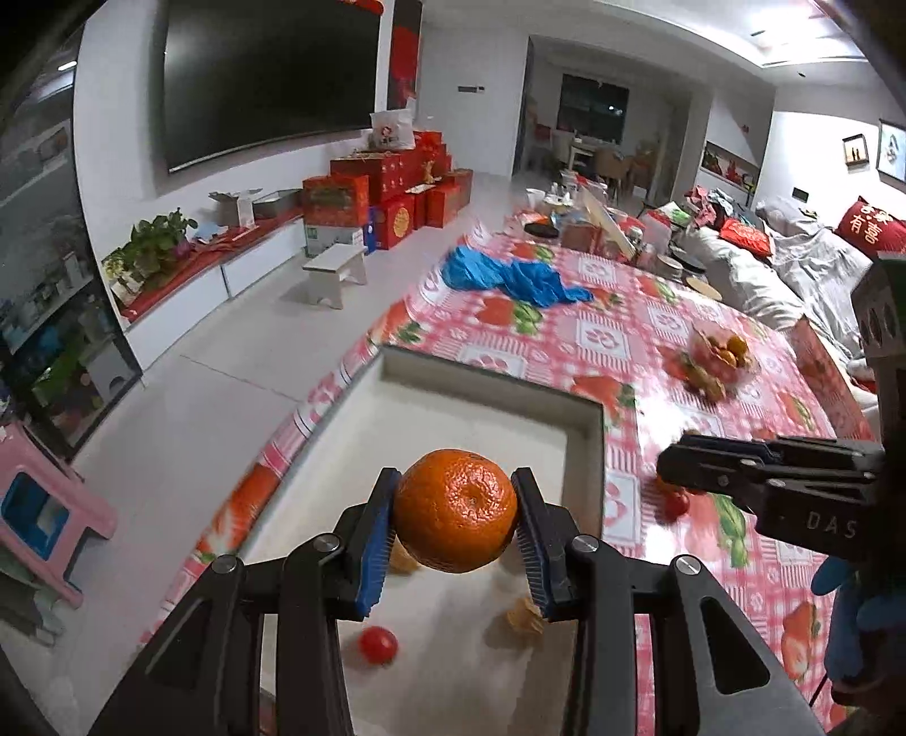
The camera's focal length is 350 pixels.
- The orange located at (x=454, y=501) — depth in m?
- 0.092 m
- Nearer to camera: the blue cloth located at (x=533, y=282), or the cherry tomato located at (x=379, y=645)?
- the cherry tomato
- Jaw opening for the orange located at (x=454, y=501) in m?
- 0.036 m
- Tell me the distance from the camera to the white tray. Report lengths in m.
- 0.156 m
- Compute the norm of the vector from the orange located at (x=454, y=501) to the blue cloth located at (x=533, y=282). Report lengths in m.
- 0.459 m
